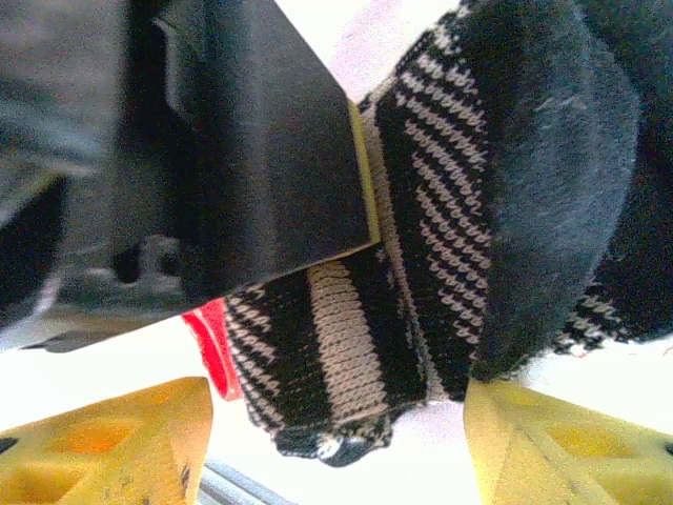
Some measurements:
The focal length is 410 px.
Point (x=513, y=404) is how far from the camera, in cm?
Close to 7.4 centimeters.
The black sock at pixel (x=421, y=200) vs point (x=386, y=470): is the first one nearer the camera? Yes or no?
yes
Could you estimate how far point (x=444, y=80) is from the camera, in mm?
Approximately 93 millimeters.
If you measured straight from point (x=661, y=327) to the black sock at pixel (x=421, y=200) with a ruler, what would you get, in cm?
Around 5.4 centimeters.
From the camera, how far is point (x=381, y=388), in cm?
Somewhere near 9.6 centimeters.
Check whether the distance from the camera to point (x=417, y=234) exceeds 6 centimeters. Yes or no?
yes
